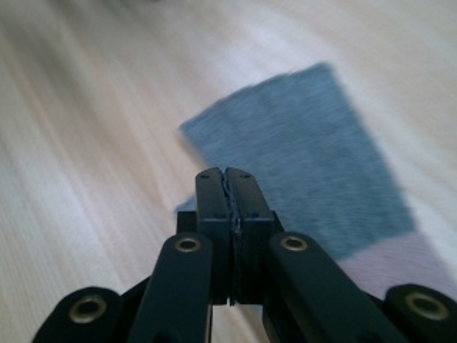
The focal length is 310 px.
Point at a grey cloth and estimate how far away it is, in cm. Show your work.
Location: (282, 132)
Edge pixels: (248, 87), (347, 256)
Span in the image = √((347 - 248)² + (256 - 87)²) = 196 px
True span ≈ 10.3 cm
Depth = focal length × true span / span in the image = 310 × 10.3 / 196 = 16.3 cm
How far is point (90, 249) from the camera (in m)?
0.167
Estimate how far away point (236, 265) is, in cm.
7.7
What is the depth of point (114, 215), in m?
0.171
